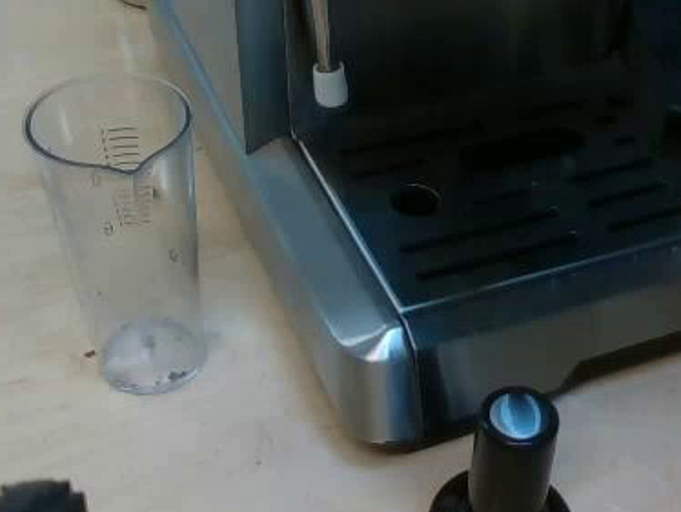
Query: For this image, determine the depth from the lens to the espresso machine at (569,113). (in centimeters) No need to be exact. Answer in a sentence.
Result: From the lens, the espresso machine at (569,113) is about 47 centimeters away.
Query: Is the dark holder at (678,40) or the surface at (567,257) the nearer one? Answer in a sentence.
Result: Between the dark holder at (678,40) and the surface at (567,257), the one more in the foreground is the dark holder at (678,40).
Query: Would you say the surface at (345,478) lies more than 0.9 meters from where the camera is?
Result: no
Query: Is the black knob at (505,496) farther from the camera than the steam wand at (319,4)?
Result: no
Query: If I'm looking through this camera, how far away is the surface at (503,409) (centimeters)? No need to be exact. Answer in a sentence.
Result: The camera sees the surface at (503,409) at a depth of 32 centimeters.
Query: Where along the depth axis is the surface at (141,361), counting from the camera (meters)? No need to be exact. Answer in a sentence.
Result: Measured from the camera, the surface at (141,361) is 0.41 meters away.
